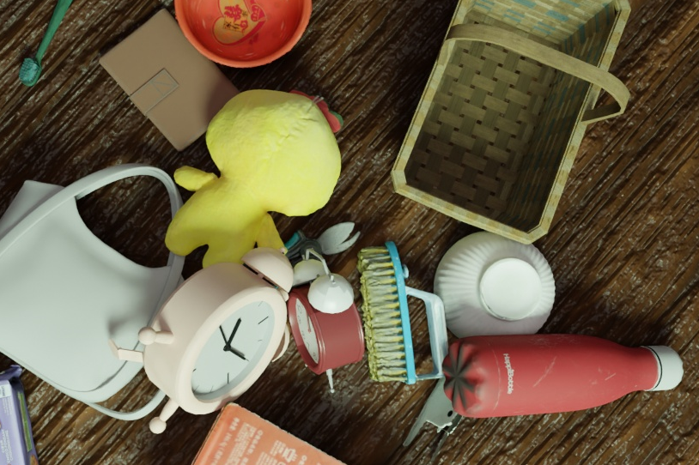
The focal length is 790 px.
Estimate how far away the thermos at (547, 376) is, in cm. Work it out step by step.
Opposite edges: (444, 379), (683, 367)
True size parallel to the image plane ~ 22.4 cm
Size in the image = sqrt((683 - 444)**2 + (379 - 367)**2) = 239 px
Distance = focal length * true size / size in the image = 790 * 22.4 / 239 = 74.0 cm
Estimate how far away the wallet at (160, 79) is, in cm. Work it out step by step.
Opposite edges: (120, 41), (202, 135)
True size parallel to the image plane ~ 12.3 cm
Size in the image = sqrt((202 - 120)**2 + (135 - 41)**2) = 125 px
Distance = focal length * true size / size in the image = 790 * 12.3 / 125 = 77.7 cm
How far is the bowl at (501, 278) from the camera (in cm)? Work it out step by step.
Opposite edges: (433, 285), (555, 285)
True size parallel to the image plane ~ 11.7 cm
Size in the image = 555 - 433 = 122 px
Distance = focal length * true size / size in the image = 790 * 11.7 / 122 = 75.8 cm
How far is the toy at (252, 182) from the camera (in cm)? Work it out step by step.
Opposite edges: (240, 92), (239, 262)
True size parallel to the image plane ~ 15.9 cm
Size in the image = sqrt((240 - 239)**2 + (262 - 92)**2) = 170 px
Distance = focal length * true size / size in the image = 790 * 15.9 / 170 = 73.9 cm
